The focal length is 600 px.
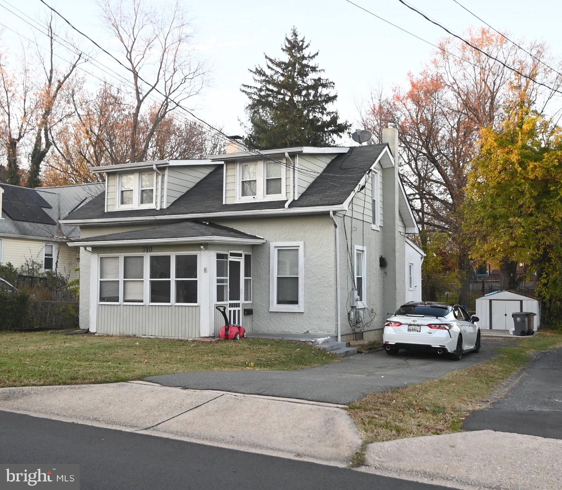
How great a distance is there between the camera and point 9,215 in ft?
109

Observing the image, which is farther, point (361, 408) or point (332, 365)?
point (332, 365)

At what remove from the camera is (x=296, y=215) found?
1778 cm

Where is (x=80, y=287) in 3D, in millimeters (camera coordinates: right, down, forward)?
(-6795, 1434, 20234)

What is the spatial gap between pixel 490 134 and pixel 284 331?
1586 centimetres

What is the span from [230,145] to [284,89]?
24.0m

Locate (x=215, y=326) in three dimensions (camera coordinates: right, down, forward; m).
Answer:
(-1.85, 2.31, 16.94)

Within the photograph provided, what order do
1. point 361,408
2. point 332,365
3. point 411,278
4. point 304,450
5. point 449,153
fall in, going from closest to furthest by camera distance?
point 304,450, point 361,408, point 332,365, point 411,278, point 449,153

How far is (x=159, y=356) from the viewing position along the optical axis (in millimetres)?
13391

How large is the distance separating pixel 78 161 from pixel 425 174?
2342cm

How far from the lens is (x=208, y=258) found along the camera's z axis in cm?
1683

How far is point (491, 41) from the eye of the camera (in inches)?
1384

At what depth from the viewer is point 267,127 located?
45.4 m

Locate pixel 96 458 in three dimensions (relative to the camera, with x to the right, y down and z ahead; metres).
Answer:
(-1.91, 2.21, 6.18)

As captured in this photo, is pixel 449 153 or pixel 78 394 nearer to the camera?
pixel 78 394

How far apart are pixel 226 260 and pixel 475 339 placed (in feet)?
25.3

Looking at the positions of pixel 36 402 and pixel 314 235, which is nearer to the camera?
pixel 36 402

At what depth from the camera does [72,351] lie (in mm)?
13773

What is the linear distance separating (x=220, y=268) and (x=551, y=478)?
12.6 meters

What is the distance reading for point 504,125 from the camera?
2892cm

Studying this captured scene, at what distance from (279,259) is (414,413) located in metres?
10.5

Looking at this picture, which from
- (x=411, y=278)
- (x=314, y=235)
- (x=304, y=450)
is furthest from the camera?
(x=411, y=278)

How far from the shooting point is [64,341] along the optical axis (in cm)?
1630
